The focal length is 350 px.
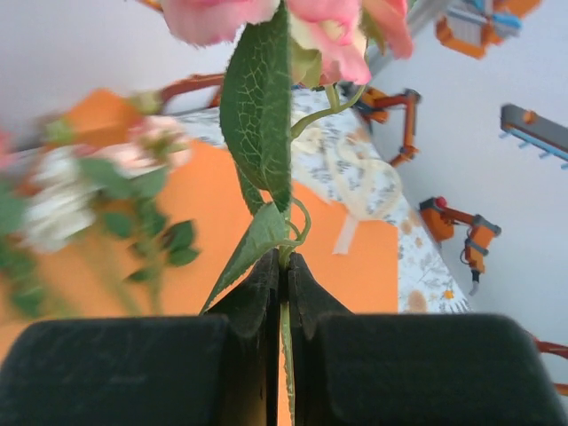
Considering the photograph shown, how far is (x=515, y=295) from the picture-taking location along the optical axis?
0.667 meters

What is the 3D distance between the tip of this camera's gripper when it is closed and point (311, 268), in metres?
0.387

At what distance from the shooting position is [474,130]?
62.0 centimetres

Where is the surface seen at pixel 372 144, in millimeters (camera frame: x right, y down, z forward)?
(186, -141, 704)

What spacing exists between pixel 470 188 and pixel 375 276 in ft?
0.876

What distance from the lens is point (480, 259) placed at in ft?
2.277

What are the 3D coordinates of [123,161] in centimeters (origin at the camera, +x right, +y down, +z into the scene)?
(-18.0, -6.0, 39.7)

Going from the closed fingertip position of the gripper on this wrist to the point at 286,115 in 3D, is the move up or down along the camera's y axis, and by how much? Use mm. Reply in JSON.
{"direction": "up", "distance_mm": 50}

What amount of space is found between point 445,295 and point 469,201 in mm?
190

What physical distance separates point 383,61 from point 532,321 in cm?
58.3

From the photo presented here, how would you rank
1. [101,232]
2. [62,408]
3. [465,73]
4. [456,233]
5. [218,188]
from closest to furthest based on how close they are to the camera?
[62,408] → [101,232] → [218,188] → [465,73] → [456,233]

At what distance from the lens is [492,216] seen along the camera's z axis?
64.8cm

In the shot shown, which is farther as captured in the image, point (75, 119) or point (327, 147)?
point (327, 147)

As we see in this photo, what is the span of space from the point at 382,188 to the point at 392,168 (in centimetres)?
6.5

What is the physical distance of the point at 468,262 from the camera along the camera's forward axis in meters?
0.716

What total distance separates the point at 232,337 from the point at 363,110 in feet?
2.639

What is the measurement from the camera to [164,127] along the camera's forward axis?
43.9cm

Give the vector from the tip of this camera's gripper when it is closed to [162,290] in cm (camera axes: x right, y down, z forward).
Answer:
(-14.3, 7.4, 26.7)

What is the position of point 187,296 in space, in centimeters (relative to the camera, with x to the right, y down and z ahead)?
(-11.4, 10.2, 42.7)

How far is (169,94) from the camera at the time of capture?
1.577 feet

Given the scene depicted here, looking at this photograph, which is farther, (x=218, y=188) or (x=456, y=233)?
(x=456, y=233)

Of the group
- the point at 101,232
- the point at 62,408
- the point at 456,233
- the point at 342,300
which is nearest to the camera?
the point at 62,408

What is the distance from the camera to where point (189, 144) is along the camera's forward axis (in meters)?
0.504

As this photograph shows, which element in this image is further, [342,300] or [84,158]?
[342,300]

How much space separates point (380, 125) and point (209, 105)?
1.288 feet

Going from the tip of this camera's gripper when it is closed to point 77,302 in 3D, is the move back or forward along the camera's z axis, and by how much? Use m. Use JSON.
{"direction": "forward", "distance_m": 0.222}

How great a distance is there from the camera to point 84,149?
0.396m
